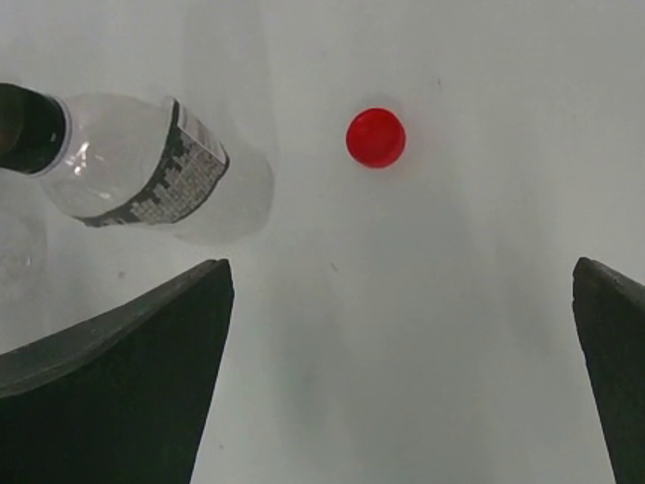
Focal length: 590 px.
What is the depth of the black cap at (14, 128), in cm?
21.9
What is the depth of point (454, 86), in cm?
32.3
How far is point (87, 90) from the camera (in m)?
0.409
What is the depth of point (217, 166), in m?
0.287
